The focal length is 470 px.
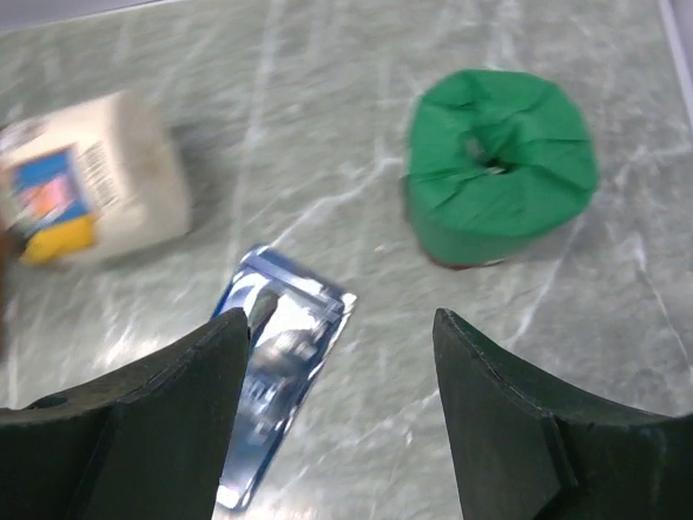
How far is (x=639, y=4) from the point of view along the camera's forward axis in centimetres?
39.9

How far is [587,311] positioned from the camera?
361 mm

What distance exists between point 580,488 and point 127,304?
0.41 m

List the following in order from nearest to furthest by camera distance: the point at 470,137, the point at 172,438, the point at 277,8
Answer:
1. the point at 172,438
2. the point at 470,137
3. the point at 277,8

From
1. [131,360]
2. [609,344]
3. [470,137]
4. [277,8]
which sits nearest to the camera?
[470,137]

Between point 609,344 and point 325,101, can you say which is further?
point 325,101

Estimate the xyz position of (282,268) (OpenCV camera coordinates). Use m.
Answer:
(-0.054, 0.007, 0.392)

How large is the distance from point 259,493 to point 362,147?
0.977ft

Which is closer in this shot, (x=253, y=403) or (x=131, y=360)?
(x=253, y=403)

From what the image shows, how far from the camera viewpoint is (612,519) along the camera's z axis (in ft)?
0.16

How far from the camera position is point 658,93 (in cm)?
38.4

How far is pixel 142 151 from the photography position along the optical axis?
1.131 feet

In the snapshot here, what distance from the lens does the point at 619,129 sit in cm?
38.2

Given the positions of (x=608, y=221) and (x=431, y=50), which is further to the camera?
(x=431, y=50)

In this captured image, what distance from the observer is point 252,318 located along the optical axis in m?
0.38

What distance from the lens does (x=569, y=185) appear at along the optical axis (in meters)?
0.27

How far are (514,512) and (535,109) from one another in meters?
0.26

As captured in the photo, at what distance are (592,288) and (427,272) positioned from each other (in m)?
0.13

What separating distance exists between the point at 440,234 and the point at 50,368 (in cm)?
35.4

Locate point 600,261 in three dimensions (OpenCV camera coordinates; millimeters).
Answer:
(204, 1, 366)

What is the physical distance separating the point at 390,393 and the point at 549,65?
312mm

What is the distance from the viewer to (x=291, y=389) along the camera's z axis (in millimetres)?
368

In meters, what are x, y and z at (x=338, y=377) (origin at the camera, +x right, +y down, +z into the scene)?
(-0.006, 0.095, 0.375)
